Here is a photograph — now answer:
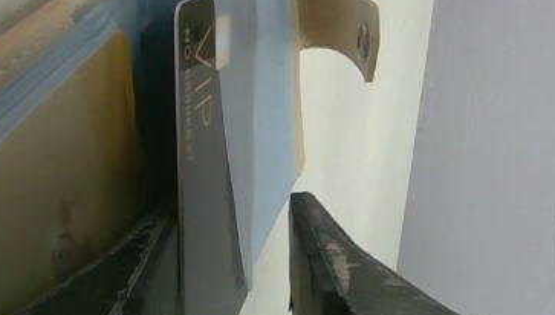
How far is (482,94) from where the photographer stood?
0.591m

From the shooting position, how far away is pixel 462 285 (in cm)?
63.2

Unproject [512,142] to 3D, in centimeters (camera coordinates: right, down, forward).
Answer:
(20.6, -1.3, 59.0)

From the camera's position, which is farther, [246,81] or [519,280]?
[519,280]

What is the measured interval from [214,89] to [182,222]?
0.097 ft

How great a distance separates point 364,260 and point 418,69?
42.0 centimetres

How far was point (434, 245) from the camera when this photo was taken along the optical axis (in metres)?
0.635

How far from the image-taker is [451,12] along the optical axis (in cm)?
58.5

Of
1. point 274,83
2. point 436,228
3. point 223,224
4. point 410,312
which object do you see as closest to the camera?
point 410,312

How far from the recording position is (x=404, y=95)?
1.514 feet

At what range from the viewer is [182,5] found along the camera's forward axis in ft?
0.395

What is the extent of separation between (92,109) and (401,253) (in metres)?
0.567

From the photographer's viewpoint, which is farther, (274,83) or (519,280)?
(519,280)

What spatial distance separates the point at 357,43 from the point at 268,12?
3.3cm

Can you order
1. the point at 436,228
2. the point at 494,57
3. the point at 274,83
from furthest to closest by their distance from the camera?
1. the point at 436,228
2. the point at 494,57
3. the point at 274,83

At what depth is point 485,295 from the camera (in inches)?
24.64

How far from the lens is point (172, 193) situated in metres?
0.135

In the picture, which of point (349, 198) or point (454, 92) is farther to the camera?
point (454, 92)

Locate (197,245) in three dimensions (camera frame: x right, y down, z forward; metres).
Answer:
(-0.016, 0.018, 0.136)

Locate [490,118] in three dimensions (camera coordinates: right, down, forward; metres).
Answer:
(0.187, -0.035, 0.593)

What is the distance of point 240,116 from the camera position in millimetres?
155

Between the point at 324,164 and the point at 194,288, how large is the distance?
6.03 inches

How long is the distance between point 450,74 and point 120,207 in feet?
1.682
